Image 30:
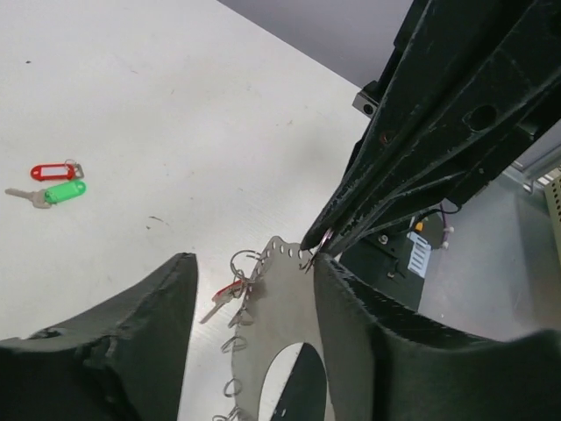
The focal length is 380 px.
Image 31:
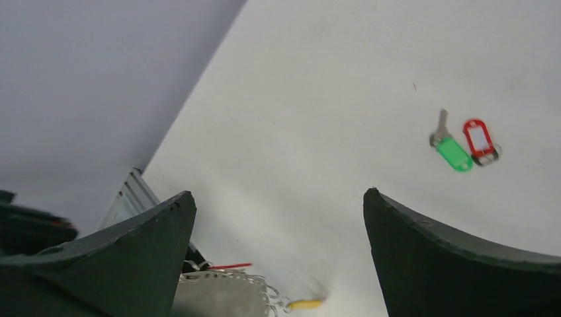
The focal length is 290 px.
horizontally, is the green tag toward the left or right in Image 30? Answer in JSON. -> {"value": "left"}
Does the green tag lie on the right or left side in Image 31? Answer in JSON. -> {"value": "right"}
